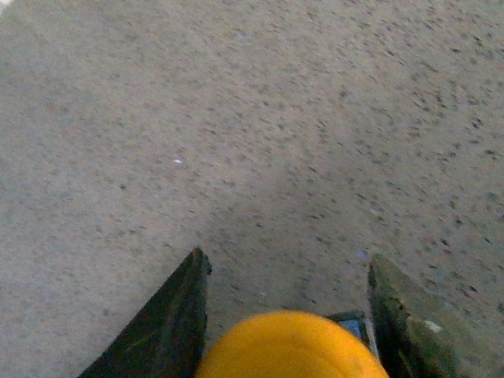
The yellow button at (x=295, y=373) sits 1.4 inches from the gripper's fingertips.
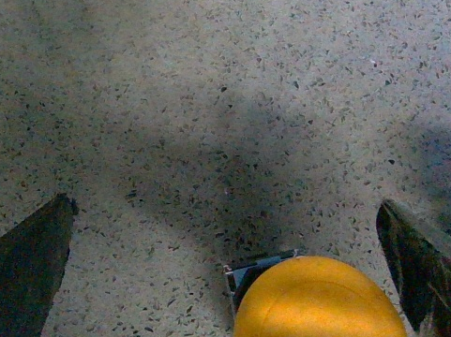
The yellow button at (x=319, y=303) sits 1.3 inches from the gripper's fingertips.
